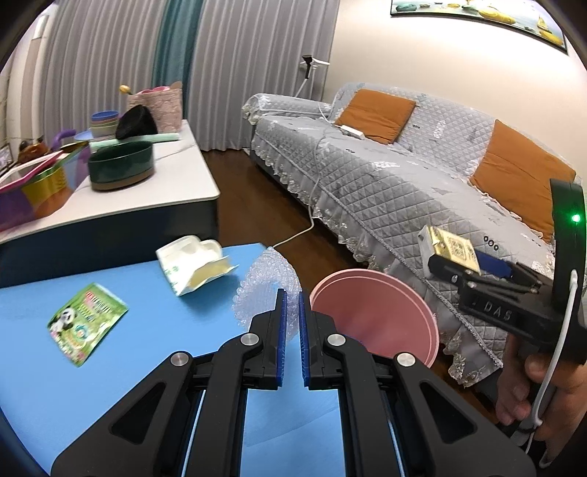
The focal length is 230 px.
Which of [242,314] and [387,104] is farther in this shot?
[387,104]

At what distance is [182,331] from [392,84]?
1.853m

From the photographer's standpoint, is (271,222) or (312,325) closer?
(312,325)

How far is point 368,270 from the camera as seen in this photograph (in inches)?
17.19

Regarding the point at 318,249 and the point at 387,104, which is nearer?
the point at 318,249

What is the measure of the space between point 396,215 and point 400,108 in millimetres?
955

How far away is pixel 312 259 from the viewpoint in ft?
2.934

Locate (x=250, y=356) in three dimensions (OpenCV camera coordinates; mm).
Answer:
(-14, 39, 67)

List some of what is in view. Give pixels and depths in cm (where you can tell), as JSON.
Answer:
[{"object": "green panda-print packet", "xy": [86, 323]}, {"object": "dark green bowl", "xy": [121, 165], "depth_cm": 27.8}, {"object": "bin", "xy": [374, 316], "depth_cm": 47.1}, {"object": "crumpled white carton", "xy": [191, 262], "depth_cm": 31.3}]

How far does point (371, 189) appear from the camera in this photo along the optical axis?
704mm

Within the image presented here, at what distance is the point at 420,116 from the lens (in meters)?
1.073

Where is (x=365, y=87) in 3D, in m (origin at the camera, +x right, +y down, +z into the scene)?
(0.554, -1.170, 1.394)

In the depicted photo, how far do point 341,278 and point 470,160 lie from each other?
1045mm

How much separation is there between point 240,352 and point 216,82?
2193 mm

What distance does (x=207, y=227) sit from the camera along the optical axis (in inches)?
13.32

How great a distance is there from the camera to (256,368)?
0.062m

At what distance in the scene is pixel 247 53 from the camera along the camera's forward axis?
1.510 m

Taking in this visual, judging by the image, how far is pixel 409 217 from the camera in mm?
593
